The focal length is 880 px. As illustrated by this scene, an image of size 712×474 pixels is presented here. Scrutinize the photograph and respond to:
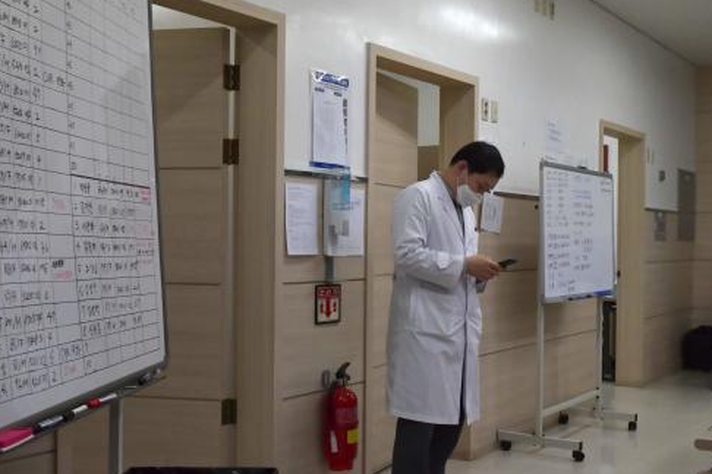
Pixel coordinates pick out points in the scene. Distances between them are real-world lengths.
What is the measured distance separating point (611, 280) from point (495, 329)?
100 cm

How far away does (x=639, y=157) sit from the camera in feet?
22.5

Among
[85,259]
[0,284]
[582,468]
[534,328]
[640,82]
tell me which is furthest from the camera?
[640,82]

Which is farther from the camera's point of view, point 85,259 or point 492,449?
point 492,449

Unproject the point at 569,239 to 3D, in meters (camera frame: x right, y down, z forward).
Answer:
(1.24, 0.01, 4.99)

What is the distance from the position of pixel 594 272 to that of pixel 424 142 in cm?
171

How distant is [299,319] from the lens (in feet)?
11.9

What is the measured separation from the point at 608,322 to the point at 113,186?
590cm

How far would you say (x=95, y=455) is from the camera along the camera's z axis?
11.9 feet

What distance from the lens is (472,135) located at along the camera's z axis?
15.3 ft

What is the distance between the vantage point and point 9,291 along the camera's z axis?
1.59 metres

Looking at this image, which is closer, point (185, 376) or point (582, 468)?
point (185, 376)

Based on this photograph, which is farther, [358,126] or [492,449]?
[492,449]

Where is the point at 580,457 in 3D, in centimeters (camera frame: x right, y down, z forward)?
(122, 120, 462)

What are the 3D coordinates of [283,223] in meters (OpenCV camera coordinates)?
(-0.27, -0.05, 3.50)

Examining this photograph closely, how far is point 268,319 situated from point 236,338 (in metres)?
0.18

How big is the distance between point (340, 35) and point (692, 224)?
213 inches

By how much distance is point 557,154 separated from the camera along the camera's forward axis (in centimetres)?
559

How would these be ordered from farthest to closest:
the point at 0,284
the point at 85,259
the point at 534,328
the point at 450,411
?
the point at 534,328 > the point at 450,411 > the point at 85,259 > the point at 0,284

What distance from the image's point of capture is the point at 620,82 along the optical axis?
6573 millimetres

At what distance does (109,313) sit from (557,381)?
406cm

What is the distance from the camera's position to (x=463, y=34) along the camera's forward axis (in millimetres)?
4684

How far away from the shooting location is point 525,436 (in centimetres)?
485
